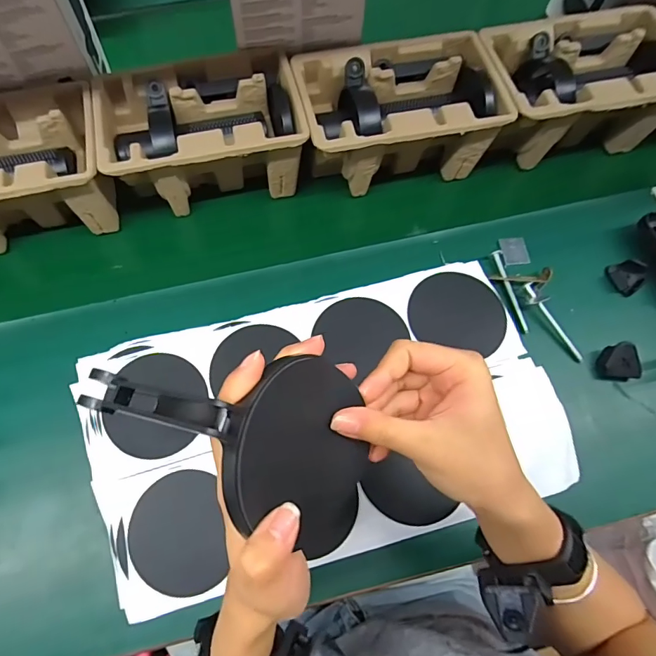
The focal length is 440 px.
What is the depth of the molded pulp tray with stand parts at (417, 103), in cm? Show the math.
Edges: (309, 132), (512, 99)
True size ≈ 25.0 cm
Size in pixels = sqrt((512 - 309)^2 + (132 - 99)^2) = 206 px
Distance from the camera = focal length * true size / size in pixels = 440 * 25.0 / 206 = 53.4 cm
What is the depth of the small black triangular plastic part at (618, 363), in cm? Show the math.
Edges: (594, 367), (642, 367)
True size ≈ 5.0 cm
Size in pixels = 642 - 594 = 48 px
Distance from the camera = focal length * true size / size in pixels = 440 * 5.0 / 48 = 45.8 cm
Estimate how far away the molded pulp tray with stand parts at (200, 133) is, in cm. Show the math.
Edges: (94, 133), (308, 133)
True size ≈ 25.6 cm
Size in pixels = 308 - 94 = 214 px
Distance from the camera = focal length * true size / size in pixels = 440 * 25.6 / 214 = 52.6 cm
